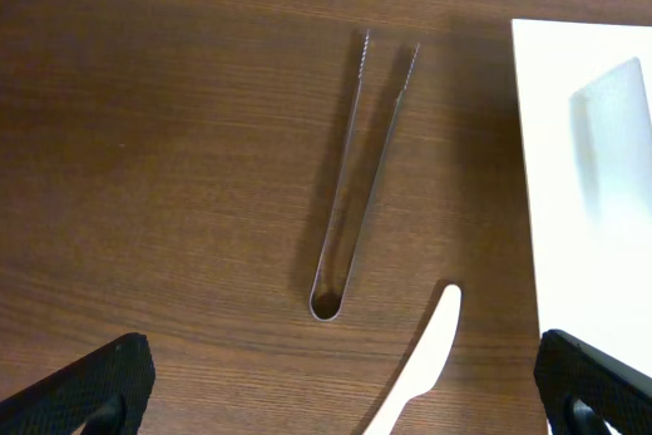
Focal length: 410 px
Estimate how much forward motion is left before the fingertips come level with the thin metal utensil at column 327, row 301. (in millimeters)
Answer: 156 mm ahead.
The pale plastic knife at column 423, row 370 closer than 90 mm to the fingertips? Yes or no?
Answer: no
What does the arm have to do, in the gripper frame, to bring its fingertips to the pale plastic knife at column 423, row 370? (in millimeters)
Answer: You'd move 51 mm right, 144 mm down and 127 mm forward.
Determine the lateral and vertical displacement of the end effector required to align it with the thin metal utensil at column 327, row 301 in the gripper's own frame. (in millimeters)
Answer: Shift 13 mm left and 110 mm down.
